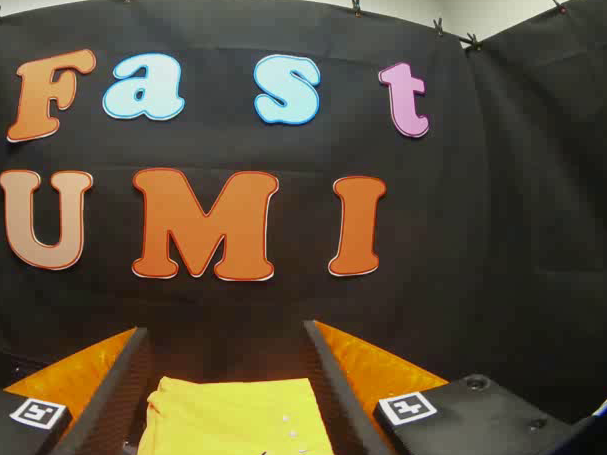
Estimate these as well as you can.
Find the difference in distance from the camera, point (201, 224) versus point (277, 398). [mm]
325 mm farther.

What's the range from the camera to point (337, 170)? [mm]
I'd say 951 mm.

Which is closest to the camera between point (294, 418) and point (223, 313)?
point (294, 418)

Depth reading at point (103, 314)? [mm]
Roughly 722 mm from the viewpoint.

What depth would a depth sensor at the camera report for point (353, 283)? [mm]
It's 958 mm away.

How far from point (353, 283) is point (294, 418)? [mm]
roughly 577 mm

